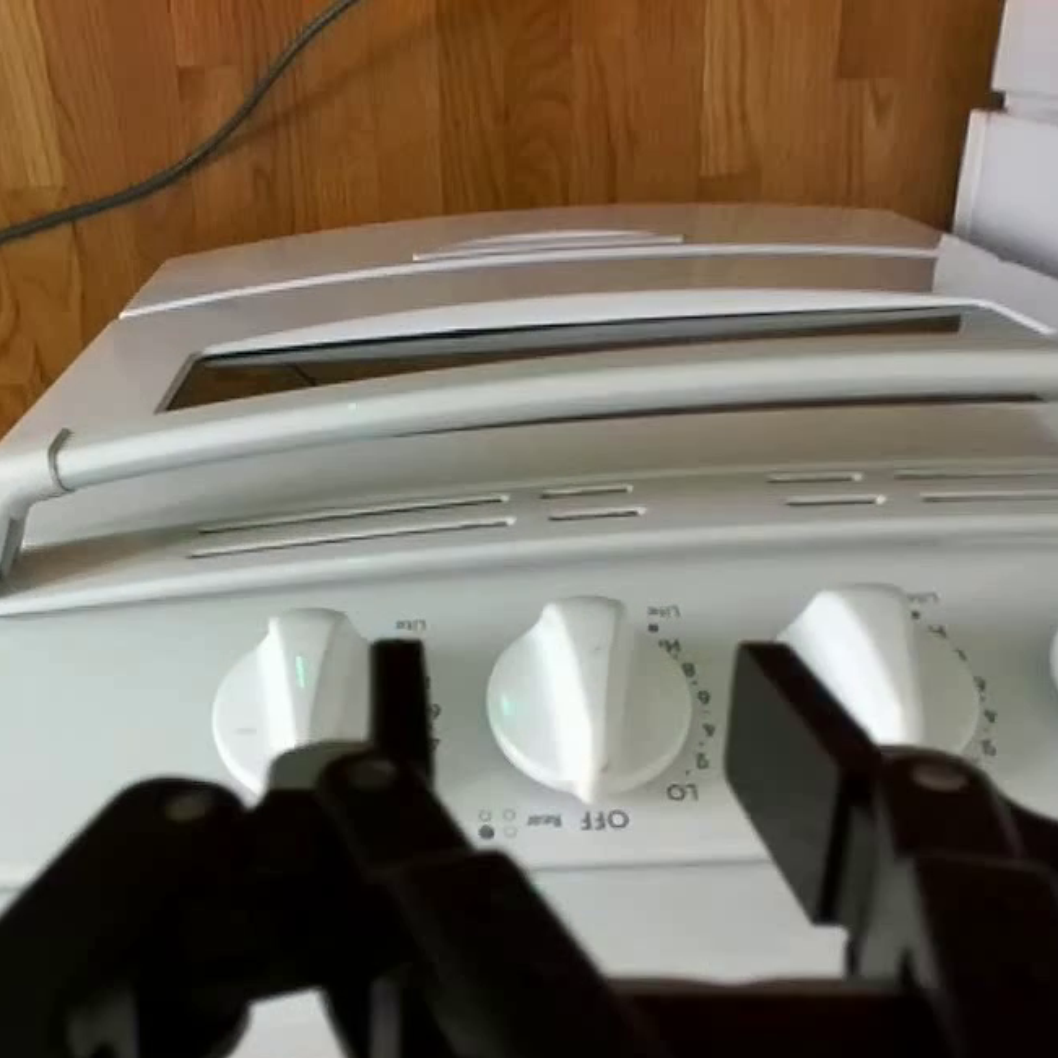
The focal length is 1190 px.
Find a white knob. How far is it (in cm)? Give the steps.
Location: (589, 698)
Opposite edges: (521, 638), (658, 775)
Size in the image = √((658 − 521)² + (775 − 638)²) = 194 px
Real size ≈ 4.7 cm
Distance from the camera = focal length × real size / size in the image = 1190 × 4.7 / 194 = 28.8 cm
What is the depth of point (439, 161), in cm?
110.4
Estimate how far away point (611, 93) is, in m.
1.07
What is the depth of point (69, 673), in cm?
33.7
